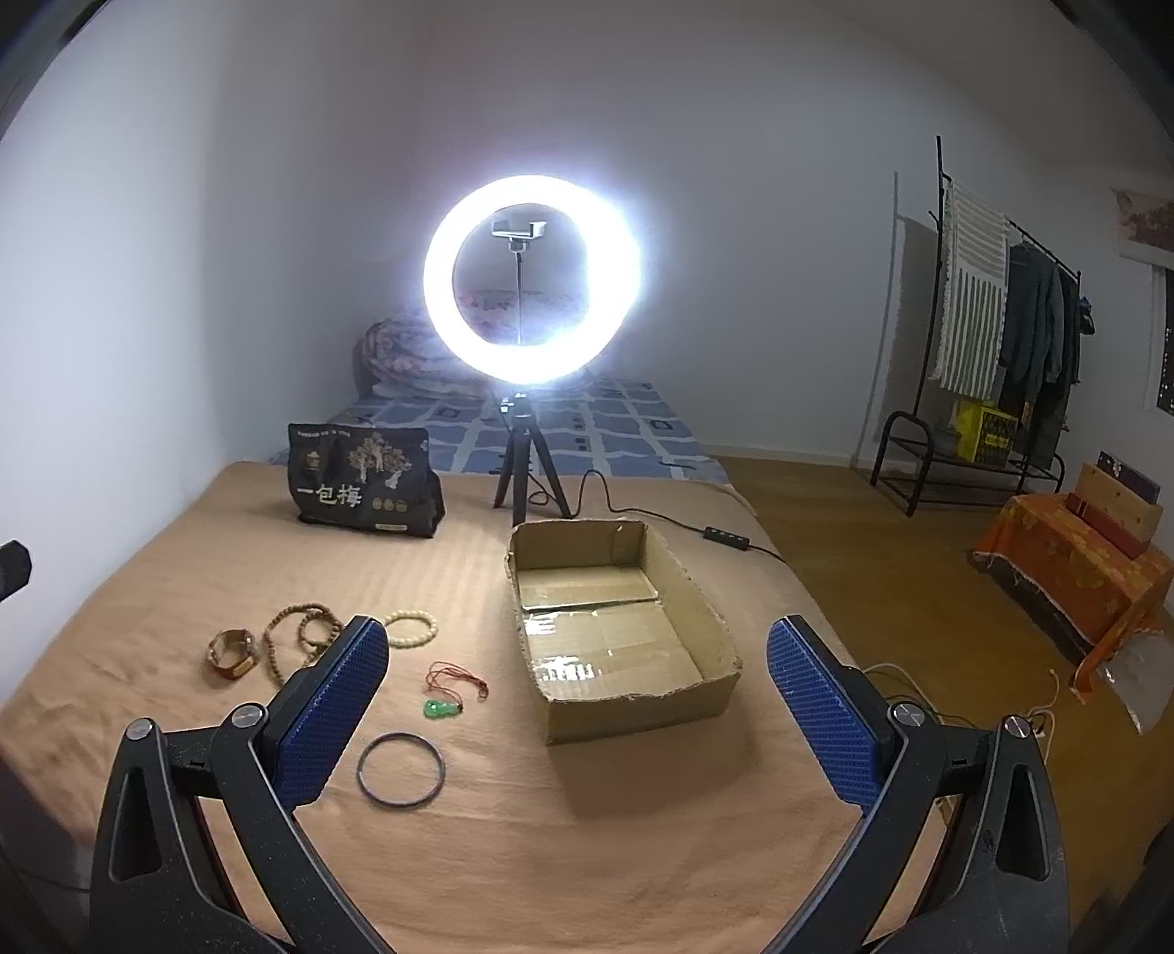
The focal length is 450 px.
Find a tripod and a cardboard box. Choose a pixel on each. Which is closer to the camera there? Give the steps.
Tripod: at (523, 425), depth ~ 58.5 cm
Cardboard box: at (625, 647), depth ~ 42.5 cm
Depths: 42.5 < 58.5
Answer: cardboard box
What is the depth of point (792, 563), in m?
1.198
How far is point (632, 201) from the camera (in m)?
1.504
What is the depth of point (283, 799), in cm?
5.2
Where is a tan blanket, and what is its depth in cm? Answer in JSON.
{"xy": [679, 839], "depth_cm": 24.2}
